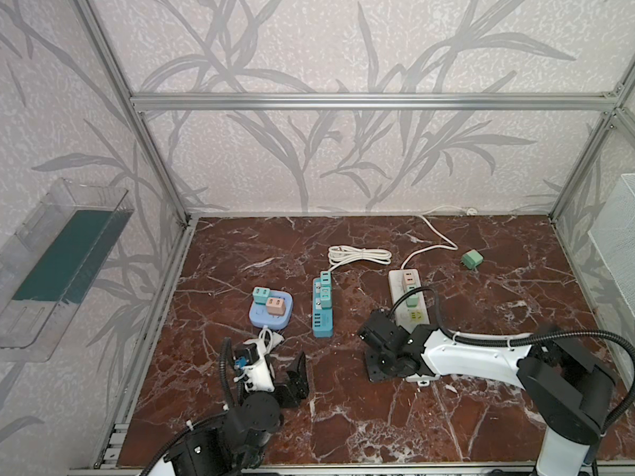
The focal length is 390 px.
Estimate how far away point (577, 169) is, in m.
1.134
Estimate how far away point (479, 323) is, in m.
1.006
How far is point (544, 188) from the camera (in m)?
1.224
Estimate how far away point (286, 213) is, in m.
1.279
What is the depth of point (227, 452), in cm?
60.4
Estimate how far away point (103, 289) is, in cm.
90.3
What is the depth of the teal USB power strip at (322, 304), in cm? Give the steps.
Edges: (322, 271), (322, 337)
True size ≈ 16.4 cm
Size in pixels = 337 - 271 = 66 px
Depth = focal length × true size / size in pixels = 390 × 16.4 / 66 = 96.9 cm
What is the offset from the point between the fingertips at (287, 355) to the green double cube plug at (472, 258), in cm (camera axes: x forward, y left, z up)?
32.3, -46.8, 18.6
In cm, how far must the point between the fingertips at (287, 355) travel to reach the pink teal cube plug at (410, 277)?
38.2
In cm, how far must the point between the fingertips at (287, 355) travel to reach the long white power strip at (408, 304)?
35.4
